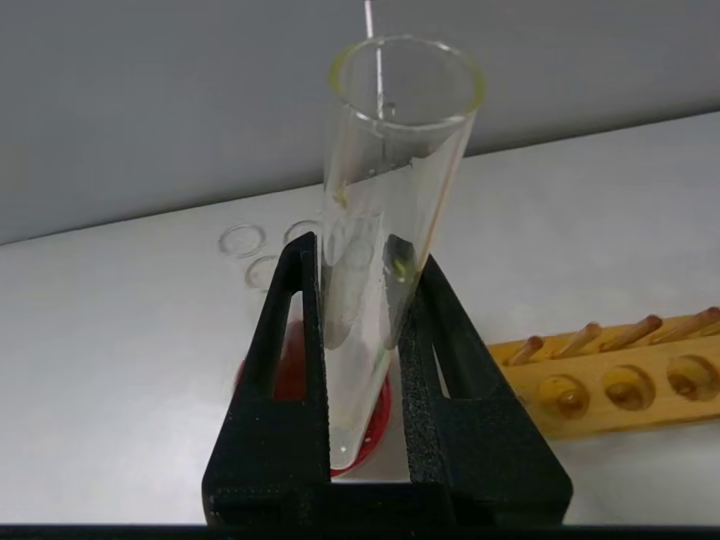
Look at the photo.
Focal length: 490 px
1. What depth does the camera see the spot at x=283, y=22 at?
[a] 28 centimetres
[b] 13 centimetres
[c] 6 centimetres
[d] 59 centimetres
a
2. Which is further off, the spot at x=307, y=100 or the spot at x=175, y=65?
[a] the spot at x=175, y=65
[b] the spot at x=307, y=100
b
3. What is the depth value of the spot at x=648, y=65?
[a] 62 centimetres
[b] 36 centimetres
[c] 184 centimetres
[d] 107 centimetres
b
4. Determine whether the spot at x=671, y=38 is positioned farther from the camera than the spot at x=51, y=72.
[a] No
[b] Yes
b
